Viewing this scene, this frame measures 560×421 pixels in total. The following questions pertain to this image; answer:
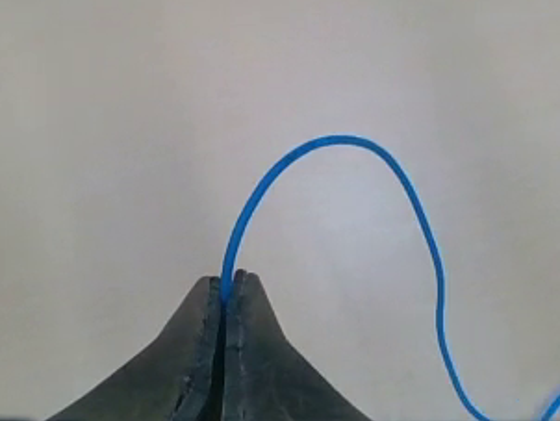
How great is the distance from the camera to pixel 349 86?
353 mm

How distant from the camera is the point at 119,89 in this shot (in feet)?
1.198

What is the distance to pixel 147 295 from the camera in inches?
12.96

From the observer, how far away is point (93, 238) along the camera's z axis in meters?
0.341

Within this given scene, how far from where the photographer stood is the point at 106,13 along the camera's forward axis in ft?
1.248

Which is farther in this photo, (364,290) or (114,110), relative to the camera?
(114,110)

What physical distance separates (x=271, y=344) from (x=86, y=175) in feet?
0.877

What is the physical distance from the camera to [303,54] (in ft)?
1.185

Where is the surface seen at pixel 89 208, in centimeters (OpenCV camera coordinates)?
(-9.0, -0.1, 34.6)

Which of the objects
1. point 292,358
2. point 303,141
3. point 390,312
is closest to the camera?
point 292,358

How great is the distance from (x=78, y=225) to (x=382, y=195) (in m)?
0.142

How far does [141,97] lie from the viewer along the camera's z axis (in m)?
0.362

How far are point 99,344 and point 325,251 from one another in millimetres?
109

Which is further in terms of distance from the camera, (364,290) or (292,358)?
(364,290)

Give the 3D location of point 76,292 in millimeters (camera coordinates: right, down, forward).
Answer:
(-93, 37, 333)

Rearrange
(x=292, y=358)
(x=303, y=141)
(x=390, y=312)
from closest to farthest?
1. (x=292, y=358)
2. (x=390, y=312)
3. (x=303, y=141)

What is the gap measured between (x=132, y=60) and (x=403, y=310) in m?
0.183

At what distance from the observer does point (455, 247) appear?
1.061 feet

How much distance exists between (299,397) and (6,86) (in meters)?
0.333

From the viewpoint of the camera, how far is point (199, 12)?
0.375 meters

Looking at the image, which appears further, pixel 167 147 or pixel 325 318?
pixel 167 147

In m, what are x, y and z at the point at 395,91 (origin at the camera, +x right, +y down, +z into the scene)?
(0.055, -0.057, 0.350)
